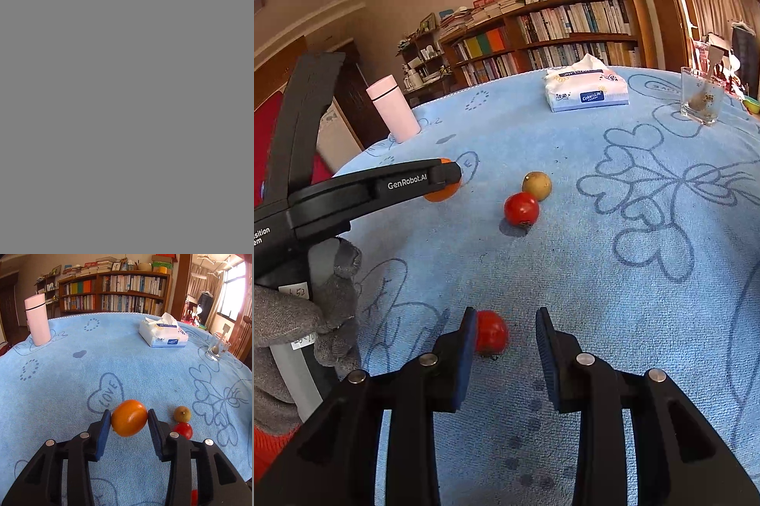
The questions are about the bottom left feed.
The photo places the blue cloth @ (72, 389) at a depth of 18.2 centimeters.
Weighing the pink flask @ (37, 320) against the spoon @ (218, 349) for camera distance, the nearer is the pink flask.
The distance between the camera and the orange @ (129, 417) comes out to 11.0 centimeters.
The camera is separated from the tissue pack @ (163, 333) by 27.9 centimeters.
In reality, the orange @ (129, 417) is 4.0 centimeters wide.
